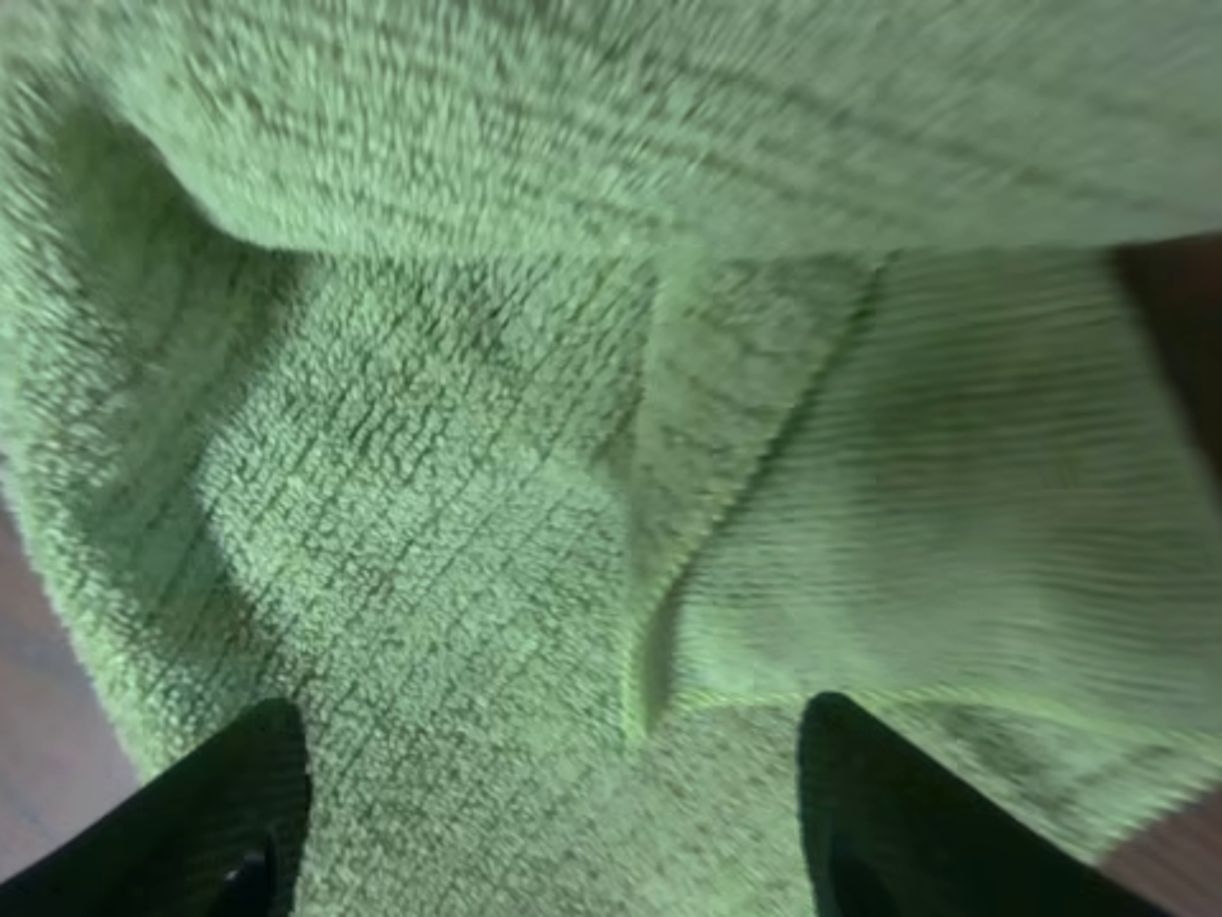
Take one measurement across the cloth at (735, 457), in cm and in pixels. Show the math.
Physical span ~ 16.6 cm
Edge pixels: (3, 457), (1197, 457)
Apparent span = 1197 - 3 = 1194 px
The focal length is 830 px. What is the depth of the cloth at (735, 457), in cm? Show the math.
Distance = focal length * physical span / apparent span = 830 * 16.6 / 1194 = 11.5 cm
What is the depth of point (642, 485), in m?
0.13
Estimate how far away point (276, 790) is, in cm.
8.5
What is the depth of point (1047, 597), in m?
0.12
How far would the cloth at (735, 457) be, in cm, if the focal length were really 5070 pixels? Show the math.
Distance = focal length * physical span / apparent span = 5070 * 16.6 / 1194 = 70.5 cm
